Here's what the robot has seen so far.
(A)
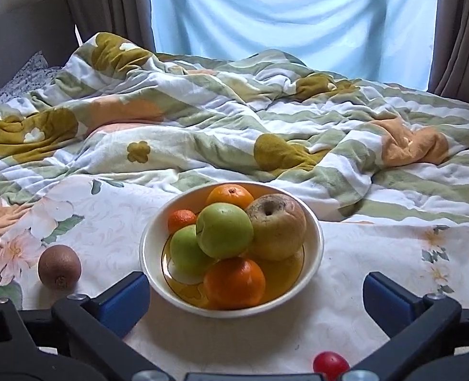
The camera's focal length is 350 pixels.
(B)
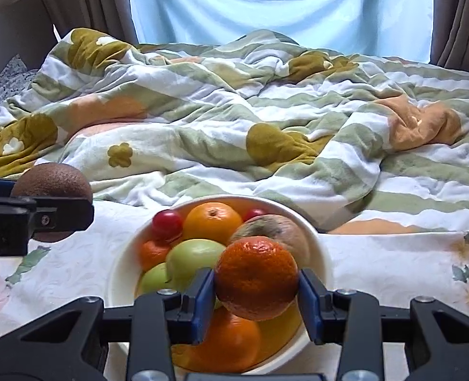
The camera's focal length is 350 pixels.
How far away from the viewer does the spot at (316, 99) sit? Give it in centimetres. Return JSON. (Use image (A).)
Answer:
{"answer_cm": 110.9}
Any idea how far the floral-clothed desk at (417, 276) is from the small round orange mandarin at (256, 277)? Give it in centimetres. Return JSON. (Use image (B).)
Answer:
{"answer_cm": 24.7}
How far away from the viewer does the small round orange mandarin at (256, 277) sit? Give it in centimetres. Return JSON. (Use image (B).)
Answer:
{"answer_cm": 12.1}
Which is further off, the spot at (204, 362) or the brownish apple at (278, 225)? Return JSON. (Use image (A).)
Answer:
{"answer": "brownish apple at (278, 225)"}
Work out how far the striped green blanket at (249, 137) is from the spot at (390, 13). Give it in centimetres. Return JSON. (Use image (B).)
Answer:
{"answer_cm": 93.7}
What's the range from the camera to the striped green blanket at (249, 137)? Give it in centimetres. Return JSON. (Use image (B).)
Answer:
{"answer_cm": 74.7}
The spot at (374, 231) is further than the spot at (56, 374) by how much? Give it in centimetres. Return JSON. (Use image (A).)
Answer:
{"answer_cm": 37.6}
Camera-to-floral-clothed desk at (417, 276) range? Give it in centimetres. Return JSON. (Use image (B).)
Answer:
{"answer_cm": 29.9}
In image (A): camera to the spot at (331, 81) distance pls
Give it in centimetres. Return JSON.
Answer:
{"answer_cm": 118.9}
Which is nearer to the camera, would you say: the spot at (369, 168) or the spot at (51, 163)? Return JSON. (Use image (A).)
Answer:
{"answer": "spot at (369, 168)"}
